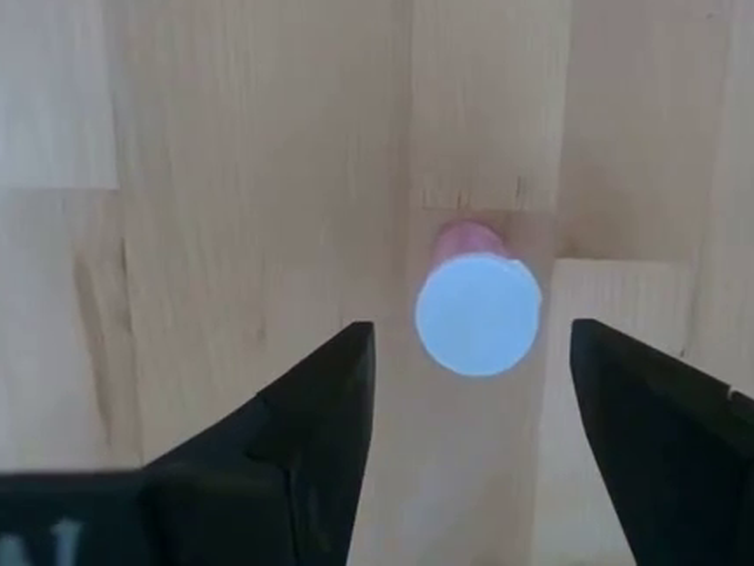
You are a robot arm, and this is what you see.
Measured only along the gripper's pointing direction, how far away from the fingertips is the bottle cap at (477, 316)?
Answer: approximately 1.3 cm
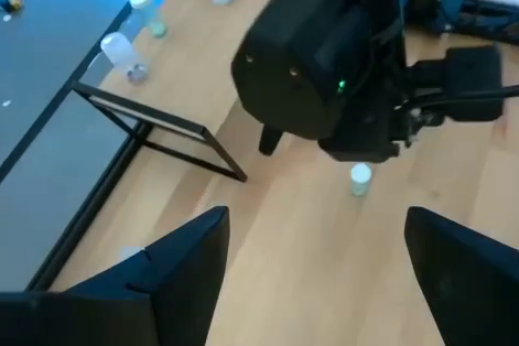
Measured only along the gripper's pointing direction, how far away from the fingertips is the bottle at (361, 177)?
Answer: approximately 33.7 cm
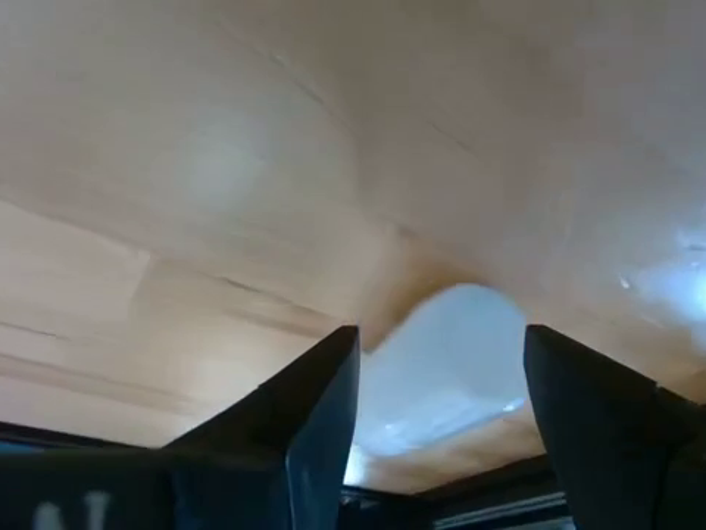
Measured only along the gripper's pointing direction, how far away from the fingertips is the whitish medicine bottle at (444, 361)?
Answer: approximately 1.9 cm
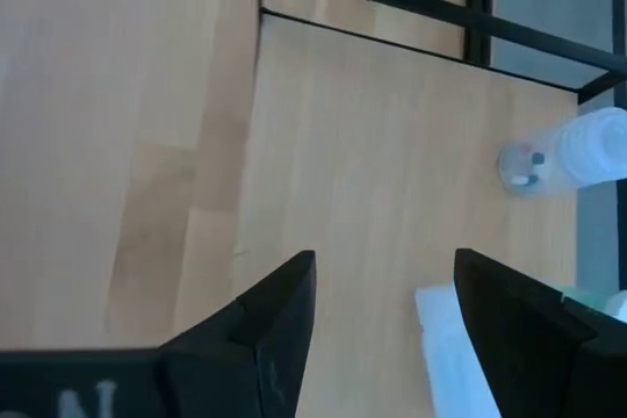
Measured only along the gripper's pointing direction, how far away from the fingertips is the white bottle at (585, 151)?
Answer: approximately 6.9 cm
